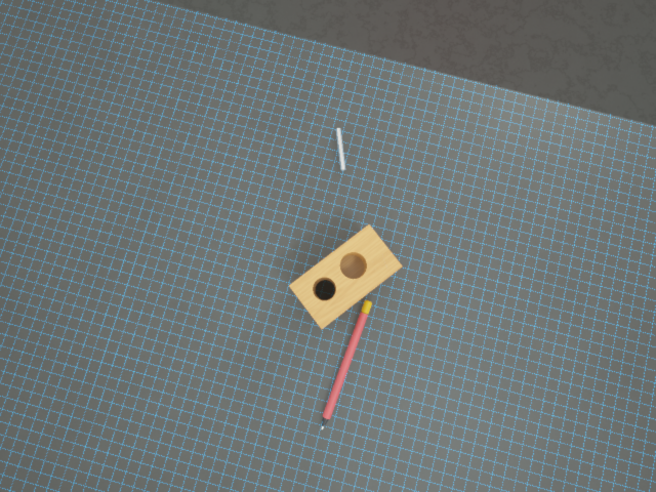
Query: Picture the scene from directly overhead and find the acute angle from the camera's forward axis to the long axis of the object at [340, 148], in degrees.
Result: 5°
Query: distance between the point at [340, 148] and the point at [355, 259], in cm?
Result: 11.8 centimetres
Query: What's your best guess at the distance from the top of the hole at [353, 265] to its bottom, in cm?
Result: 2.4 centimetres
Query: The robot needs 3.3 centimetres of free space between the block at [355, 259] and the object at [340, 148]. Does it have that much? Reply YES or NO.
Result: YES
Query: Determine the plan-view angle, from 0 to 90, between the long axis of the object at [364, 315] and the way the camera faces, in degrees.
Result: 23°
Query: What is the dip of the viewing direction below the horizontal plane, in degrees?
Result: 83°
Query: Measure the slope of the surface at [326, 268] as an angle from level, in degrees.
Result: 0°
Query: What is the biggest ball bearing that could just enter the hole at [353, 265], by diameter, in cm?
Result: 2.3 centimetres
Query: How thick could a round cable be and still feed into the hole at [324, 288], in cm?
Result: 2.0 centimetres
